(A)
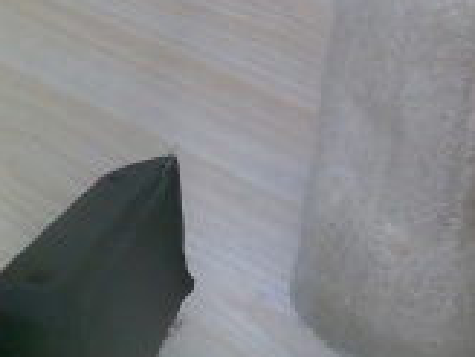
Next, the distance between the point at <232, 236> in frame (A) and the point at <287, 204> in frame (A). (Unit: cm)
2.3

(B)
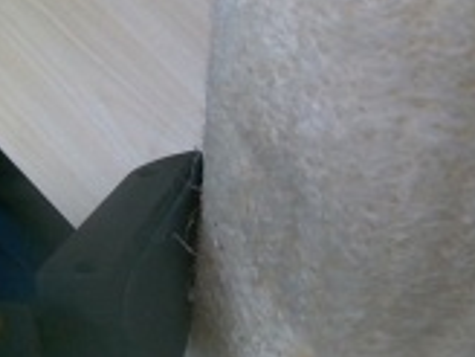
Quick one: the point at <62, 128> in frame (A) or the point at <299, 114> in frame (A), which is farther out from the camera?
point at <62, 128> in frame (A)

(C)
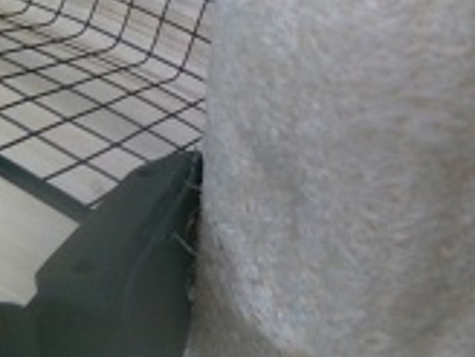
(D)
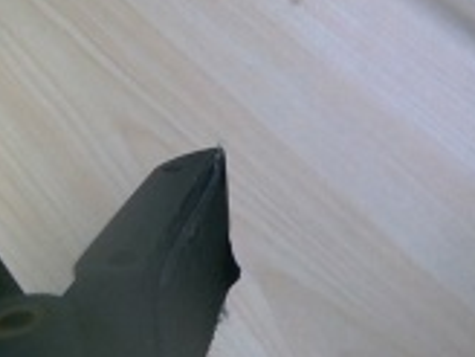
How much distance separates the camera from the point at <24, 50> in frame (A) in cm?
23.5

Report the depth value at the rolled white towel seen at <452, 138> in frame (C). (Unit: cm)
5.8

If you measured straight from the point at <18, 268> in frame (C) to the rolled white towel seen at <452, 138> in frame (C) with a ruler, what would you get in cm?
25.1

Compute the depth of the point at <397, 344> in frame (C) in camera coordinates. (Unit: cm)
6.7

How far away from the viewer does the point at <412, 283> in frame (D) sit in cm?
18.6

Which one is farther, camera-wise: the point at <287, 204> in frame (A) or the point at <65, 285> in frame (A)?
point at <287, 204> in frame (A)

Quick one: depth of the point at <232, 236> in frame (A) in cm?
20.1

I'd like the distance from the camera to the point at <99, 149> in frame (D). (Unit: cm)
25.7

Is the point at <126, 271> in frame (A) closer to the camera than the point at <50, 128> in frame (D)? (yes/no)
Yes

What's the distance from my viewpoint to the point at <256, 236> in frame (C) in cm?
7.3

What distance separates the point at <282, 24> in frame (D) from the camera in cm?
22.8

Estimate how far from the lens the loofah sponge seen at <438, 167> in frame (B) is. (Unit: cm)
5.9

